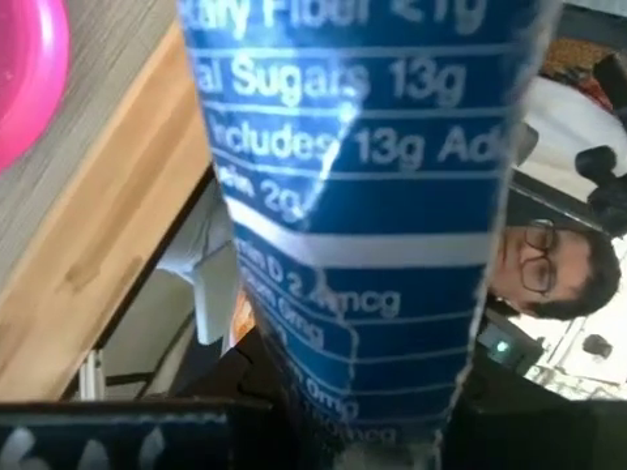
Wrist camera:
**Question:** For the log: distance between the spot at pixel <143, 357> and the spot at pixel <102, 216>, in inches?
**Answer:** approx 72.3 inches

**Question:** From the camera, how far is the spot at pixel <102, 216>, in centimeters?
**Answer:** About 41.3 centimeters from the camera.

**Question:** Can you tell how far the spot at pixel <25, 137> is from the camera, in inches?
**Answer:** 11.4 inches.

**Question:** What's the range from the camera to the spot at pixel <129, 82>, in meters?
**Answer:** About 0.366 meters from the camera.

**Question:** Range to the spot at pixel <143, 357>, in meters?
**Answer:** 2.028 meters.

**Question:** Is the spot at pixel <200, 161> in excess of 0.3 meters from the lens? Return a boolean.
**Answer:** True

